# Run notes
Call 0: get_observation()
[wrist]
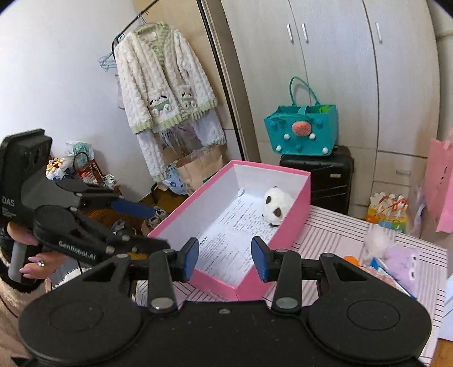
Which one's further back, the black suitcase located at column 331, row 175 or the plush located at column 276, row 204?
the black suitcase
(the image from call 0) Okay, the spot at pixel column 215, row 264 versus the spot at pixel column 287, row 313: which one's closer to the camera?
the spot at pixel column 287, row 313
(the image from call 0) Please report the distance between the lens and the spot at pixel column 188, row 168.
roughly 136.2 cm
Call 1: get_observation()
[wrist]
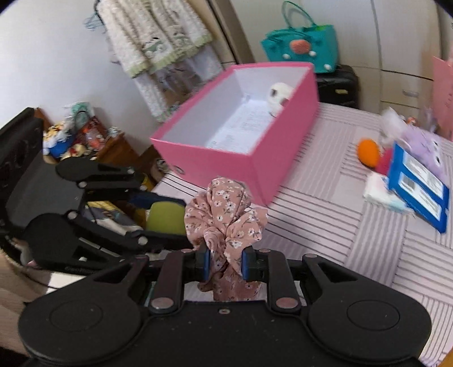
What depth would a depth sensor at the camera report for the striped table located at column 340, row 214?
roughly 26.1 cm
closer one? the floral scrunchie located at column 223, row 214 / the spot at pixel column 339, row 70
the floral scrunchie located at column 223, row 214
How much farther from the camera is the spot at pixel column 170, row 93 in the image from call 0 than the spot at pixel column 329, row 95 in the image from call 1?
28.8 cm
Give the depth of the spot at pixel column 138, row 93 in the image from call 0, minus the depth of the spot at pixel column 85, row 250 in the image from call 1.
83.9 cm
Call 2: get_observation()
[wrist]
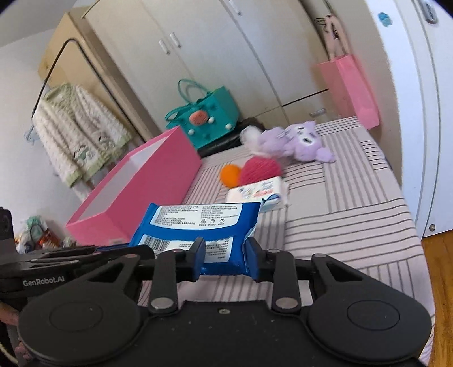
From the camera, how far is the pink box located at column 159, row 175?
roughly 37.0 cm
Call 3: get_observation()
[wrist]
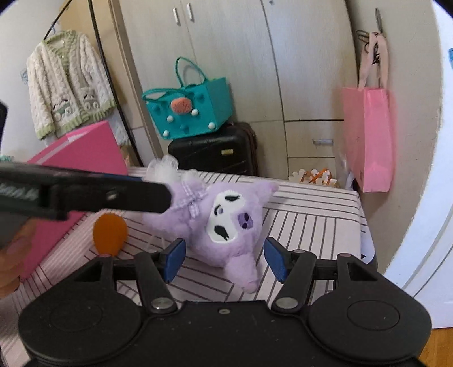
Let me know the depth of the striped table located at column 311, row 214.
roughly 20.2 cm
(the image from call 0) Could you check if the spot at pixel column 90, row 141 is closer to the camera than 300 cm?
yes
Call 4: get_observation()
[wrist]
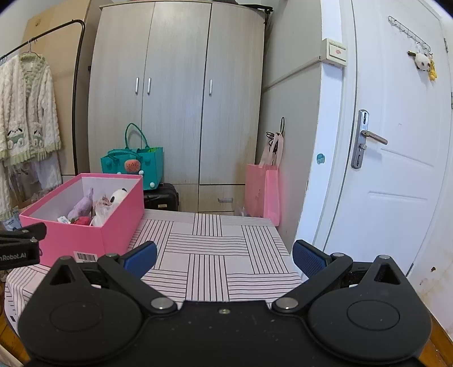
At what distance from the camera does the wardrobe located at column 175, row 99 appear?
roughly 110.3 cm
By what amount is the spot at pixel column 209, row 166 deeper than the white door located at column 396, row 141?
roughly 64.5 cm
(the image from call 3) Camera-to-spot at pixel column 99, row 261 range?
roughly 7.9 cm
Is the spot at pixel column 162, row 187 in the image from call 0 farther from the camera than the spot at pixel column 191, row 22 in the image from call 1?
yes
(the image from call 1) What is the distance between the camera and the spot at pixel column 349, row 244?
roughly 23.2 cm
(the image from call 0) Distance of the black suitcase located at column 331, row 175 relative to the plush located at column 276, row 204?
roughly 59.5 cm
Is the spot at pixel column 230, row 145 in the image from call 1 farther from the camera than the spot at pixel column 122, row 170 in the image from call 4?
no
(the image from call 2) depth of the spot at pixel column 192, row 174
roughly 46.9 cm
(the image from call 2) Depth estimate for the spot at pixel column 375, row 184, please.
roughly 20.7 cm
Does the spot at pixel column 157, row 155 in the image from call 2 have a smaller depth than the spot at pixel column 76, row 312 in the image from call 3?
no
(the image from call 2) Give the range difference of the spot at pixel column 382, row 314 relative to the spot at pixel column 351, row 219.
roughly -15.3 cm
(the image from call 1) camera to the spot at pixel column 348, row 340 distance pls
roughly 3.6 cm
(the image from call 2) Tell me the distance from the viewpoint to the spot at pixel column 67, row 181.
roughly 98.2 cm
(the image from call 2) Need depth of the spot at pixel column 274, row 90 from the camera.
roughly 99.0 cm
